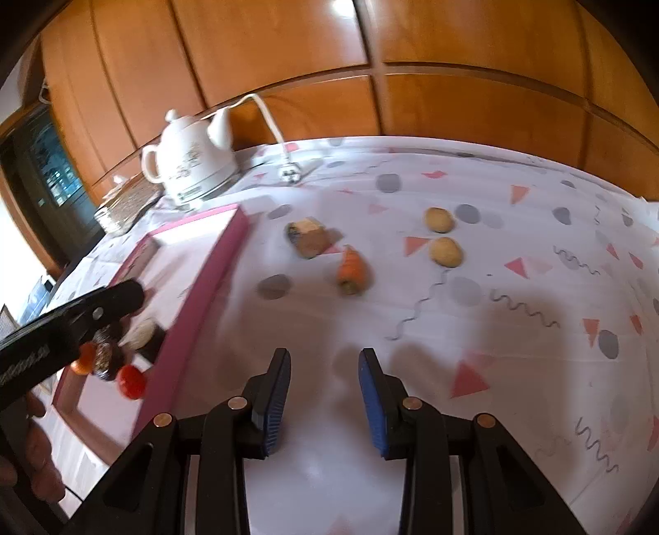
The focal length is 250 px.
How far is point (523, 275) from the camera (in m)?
0.175
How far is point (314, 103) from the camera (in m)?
0.372
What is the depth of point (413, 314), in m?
0.175
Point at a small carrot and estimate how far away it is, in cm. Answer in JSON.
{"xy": [353, 270], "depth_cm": 19.2}
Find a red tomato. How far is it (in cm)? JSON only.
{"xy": [131, 380], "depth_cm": 15.1}
